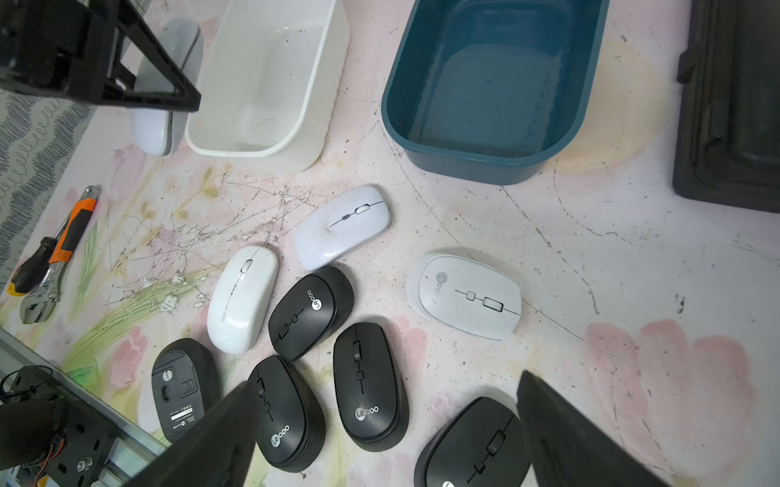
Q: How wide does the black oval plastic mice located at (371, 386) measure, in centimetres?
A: Approximately 6.0 cm
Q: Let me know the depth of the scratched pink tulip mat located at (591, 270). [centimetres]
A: Approximately 23.4 cm
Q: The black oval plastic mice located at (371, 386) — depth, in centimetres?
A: Approximately 23.1 cm
